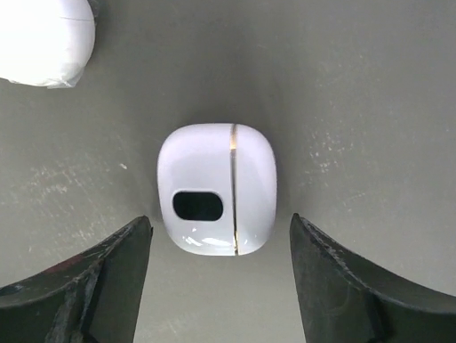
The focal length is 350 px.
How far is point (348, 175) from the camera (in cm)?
14.5
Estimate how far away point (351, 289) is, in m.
0.079
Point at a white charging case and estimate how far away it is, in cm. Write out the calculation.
Location: (216, 167)
Endpoints: (217, 124), (217, 255)
Size in pixels = 255 − 124 = 131 px
Real size ≈ 4.8 cm
Depth = focal length × real size / size in pixels = 350 × 4.8 / 131 = 12.8 cm
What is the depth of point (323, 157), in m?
0.142
